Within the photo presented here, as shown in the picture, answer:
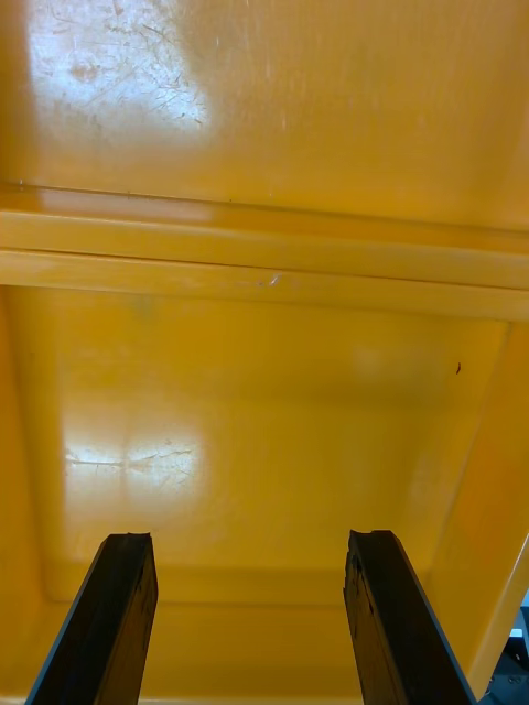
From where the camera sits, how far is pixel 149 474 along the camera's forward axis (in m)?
0.30

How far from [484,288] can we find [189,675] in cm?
32.7

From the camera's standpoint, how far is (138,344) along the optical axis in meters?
0.26

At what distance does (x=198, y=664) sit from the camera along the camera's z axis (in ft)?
1.03

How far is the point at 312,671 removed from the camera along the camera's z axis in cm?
31.7

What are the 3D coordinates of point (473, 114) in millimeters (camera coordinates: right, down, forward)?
(113, -118, 221)

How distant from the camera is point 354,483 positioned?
305 millimetres

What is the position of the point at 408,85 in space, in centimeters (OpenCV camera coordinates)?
(7.7, -12.9, 21.5)

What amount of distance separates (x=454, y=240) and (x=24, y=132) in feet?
0.71

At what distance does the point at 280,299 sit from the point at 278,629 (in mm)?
286

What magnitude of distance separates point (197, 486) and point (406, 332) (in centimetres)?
17.3

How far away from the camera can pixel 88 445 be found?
0.937ft

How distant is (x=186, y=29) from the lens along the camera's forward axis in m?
0.20

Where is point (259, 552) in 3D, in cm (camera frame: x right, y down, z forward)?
(0.4, 15.9, 32.6)

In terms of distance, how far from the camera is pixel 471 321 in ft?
0.86

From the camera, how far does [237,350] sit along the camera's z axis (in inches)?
10.38

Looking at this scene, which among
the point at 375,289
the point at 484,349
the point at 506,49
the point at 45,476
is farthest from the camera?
the point at 45,476

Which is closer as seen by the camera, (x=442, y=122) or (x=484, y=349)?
(x=442, y=122)

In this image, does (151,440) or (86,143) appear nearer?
(86,143)

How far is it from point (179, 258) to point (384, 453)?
0.660 feet

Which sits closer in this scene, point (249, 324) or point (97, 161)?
point (97, 161)

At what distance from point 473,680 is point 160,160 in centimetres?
39.1

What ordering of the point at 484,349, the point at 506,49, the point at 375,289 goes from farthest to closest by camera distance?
the point at 484,349 > the point at 506,49 > the point at 375,289
